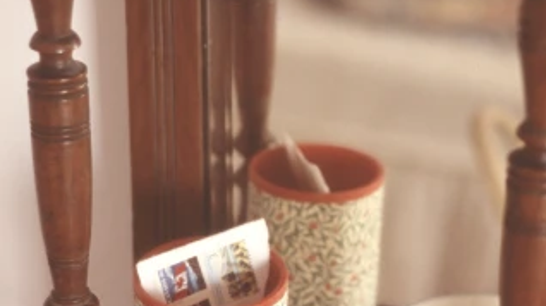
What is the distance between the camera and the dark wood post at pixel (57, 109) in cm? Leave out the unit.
94.8
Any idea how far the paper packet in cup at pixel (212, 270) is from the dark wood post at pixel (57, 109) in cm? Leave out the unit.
11.6
